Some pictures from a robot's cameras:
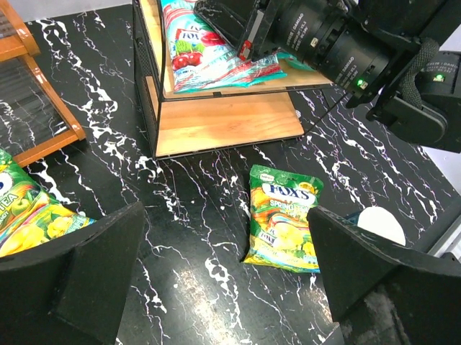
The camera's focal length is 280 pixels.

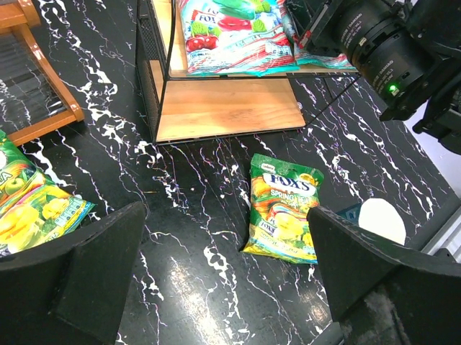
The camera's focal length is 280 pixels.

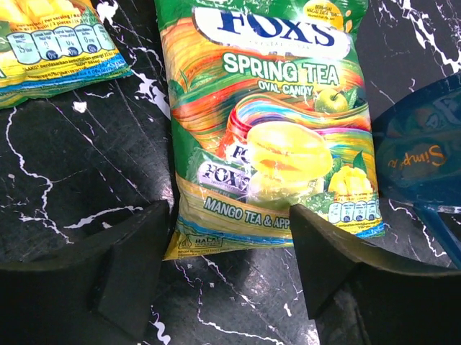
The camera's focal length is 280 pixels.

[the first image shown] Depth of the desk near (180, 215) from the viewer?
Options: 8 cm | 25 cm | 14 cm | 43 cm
43 cm
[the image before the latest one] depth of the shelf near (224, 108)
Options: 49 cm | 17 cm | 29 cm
49 cm
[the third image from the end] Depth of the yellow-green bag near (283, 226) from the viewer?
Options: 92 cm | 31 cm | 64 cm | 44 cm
44 cm
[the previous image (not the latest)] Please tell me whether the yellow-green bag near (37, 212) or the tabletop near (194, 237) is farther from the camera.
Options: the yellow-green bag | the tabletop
the tabletop
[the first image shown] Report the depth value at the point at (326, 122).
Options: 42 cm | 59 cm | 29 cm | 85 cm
59 cm
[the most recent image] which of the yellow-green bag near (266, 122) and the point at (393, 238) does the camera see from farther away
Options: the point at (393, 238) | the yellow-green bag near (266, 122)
the point at (393, 238)
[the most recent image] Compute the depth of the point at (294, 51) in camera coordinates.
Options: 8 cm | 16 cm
16 cm
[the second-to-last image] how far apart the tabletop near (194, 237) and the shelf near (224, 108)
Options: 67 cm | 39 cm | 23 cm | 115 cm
23 cm
